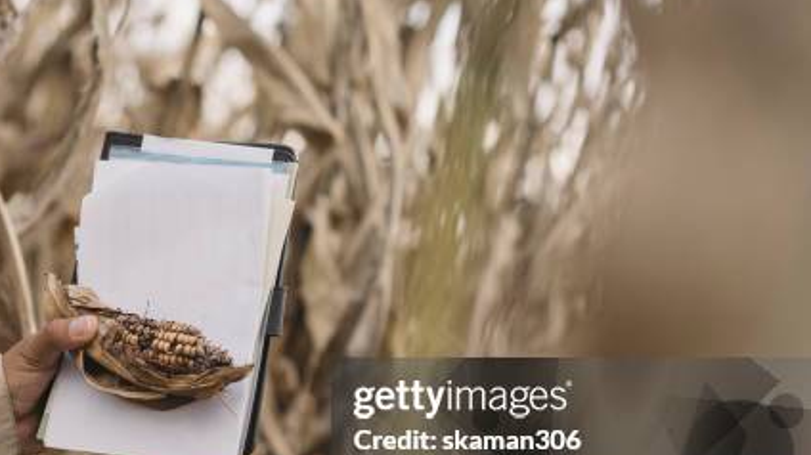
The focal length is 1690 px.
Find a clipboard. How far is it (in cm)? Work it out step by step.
Position in the image: (276, 289)
Endpoints: (142, 136), (253, 450)
Size in pixels = sqrt((253 - 142)^2 + (450 - 136)^2) = 333 px
Real size ≈ 30.6 cm
Distance from the camera = focal length * real size / size in pixels = 1690 * 30.6 / 333 = 155.3 cm
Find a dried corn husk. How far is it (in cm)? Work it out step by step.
Position in the image: (142, 352)
Endpoints: (44, 306), (224, 387)
Size in pixels = sqrt((224 - 44)^2 + (387 - 306)^2) = 197 px
Real size ≈ 17.7 cm
Distance from the camera = focal length * real size / size in pixels = 1690 * 17.7 / 197 = 151.8 cm
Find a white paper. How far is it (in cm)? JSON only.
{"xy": [173, 280], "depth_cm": 156.8}
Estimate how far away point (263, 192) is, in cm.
154.9
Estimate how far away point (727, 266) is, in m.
1.965
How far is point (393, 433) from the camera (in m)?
2.042
